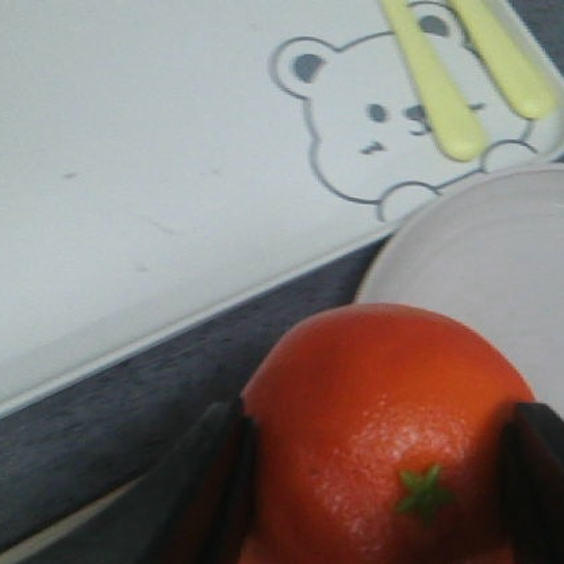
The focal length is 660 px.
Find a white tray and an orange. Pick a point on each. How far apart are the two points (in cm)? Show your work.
White tray: at (141, 181), depth ≈ 26.3 cm
Orange: at (379, 405), depth ≈ 11.4 cm
Gap in the image plane ≈ 11.3 cm
Depth gap = 26.3 - 11.4 = 14.9 cm
Distance = sqrt(gap in the image plane^2 + depth gap^2) = sqrt(11.3^2 + 14.9^2) = 18.7 cm
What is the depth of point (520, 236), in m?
0.28
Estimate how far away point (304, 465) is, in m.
0.11
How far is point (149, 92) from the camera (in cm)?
28.1
